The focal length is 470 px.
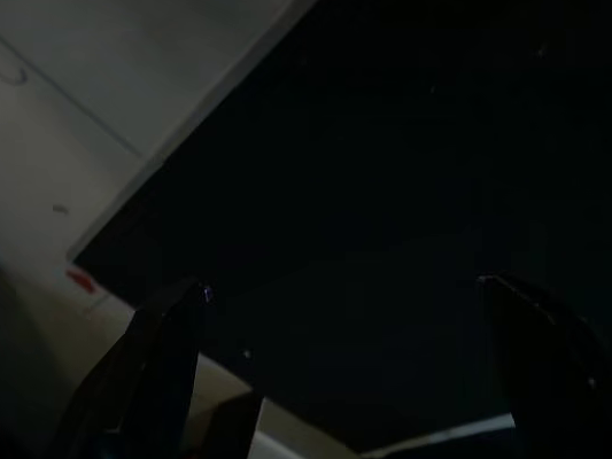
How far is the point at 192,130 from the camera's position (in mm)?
690

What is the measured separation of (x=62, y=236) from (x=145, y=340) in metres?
0.945

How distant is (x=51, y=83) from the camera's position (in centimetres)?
69.2

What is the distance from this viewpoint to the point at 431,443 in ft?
3.732

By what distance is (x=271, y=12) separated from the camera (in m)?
0.559

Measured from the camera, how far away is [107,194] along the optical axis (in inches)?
32.07

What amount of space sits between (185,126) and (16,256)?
1.826 feet

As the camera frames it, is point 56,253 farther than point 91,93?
Yes

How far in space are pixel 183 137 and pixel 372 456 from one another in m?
1.059

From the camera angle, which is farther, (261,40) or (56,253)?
(56,253)

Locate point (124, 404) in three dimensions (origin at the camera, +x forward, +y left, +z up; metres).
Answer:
(0.068, 0.026, -0.026)

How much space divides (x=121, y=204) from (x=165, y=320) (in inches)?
31.50

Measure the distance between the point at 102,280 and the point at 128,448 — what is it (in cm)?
99.1

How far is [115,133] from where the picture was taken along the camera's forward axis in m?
0.727

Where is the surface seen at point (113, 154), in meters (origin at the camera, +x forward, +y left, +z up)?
(0.754, 0.309, 0.121)

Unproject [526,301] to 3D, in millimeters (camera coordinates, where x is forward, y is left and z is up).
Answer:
(91, -43, -14)

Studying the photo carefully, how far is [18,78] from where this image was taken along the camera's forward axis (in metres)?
0.700

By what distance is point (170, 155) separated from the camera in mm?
730

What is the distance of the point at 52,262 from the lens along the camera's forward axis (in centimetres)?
97.0

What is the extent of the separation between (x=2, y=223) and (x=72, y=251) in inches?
5.64
